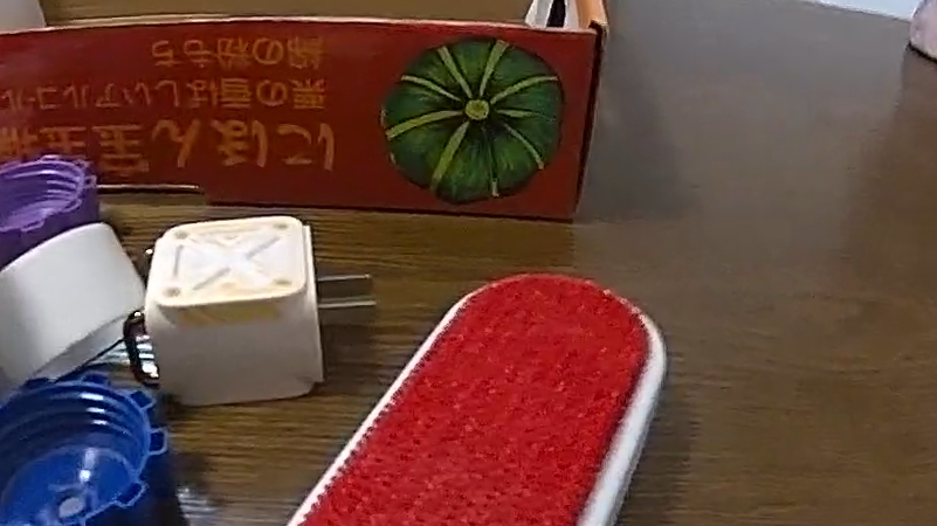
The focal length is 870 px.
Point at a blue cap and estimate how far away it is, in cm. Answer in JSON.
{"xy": [52, 491], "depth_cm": 18.3}
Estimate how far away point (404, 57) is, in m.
0.259
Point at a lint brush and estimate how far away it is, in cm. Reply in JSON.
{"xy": [467, 503], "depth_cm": 15.0}
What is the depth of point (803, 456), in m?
0.213
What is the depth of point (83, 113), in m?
0.271
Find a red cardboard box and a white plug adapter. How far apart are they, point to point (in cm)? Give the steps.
Red cardboard box: pixel (268, 117), depth ≈ 27.3 cm
White plug adapter: pixel (239, 316), depth ≈ 20.1 cm
Offset across the image ≈ 6.9 cm
Depth offset = 27.3 - 20.1 = 7.2 cm
Total distance = sqrt(offset across the image^2 + depth offset^2) = sqrt(6.9^2 + 7.2^2) = 10.0 cm
